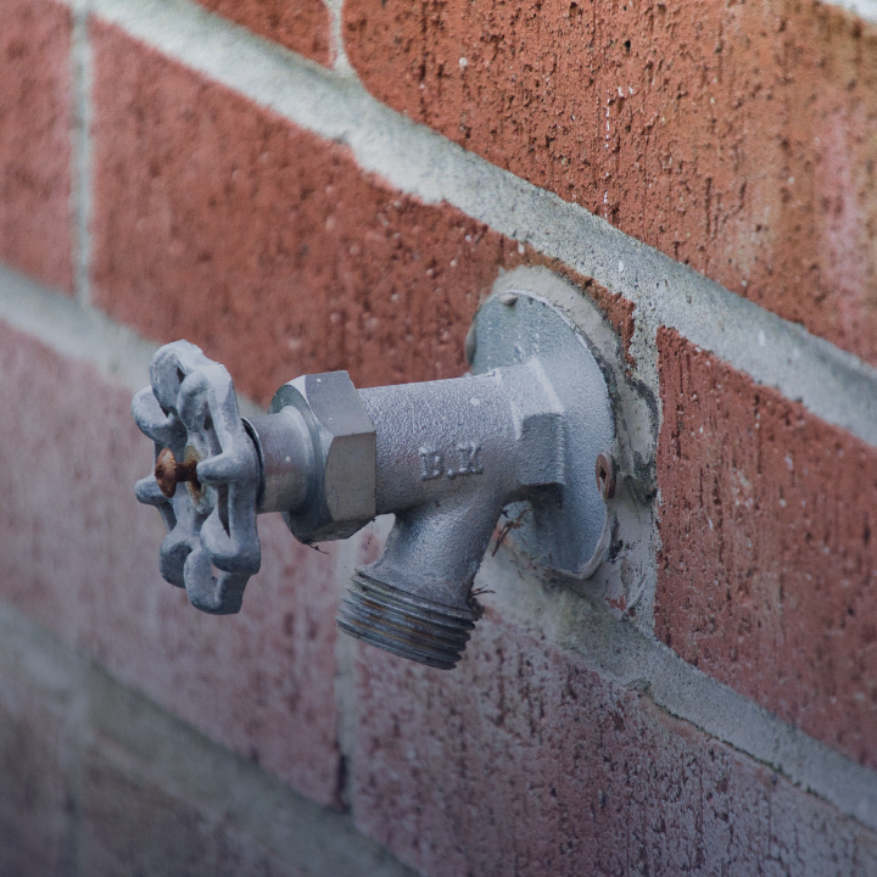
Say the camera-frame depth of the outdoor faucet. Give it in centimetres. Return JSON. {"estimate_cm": 36.2}
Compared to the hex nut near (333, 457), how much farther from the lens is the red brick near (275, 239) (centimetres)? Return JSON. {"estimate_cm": 10.0}
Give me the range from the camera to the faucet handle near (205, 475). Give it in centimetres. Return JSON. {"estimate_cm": 33.4}
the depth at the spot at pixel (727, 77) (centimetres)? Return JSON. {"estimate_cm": 33.7}
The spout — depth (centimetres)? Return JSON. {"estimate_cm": 37.2}
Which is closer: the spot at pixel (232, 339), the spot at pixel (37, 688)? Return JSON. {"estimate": "spot at pixel (232, 339)"}
